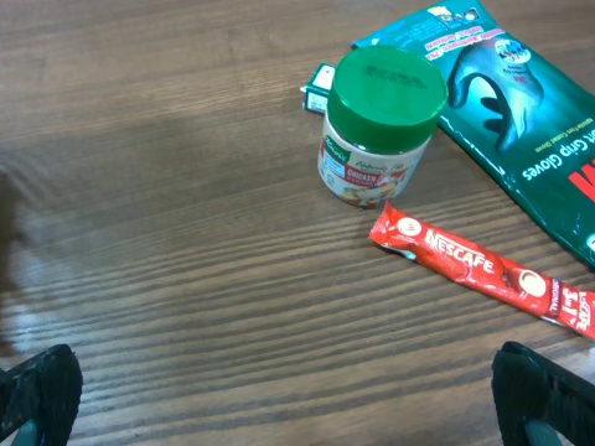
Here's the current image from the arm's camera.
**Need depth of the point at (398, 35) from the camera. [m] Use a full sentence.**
The z-distance from the camera to the point at (398, 35) is 0.36 metres.

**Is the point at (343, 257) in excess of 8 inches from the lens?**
yep

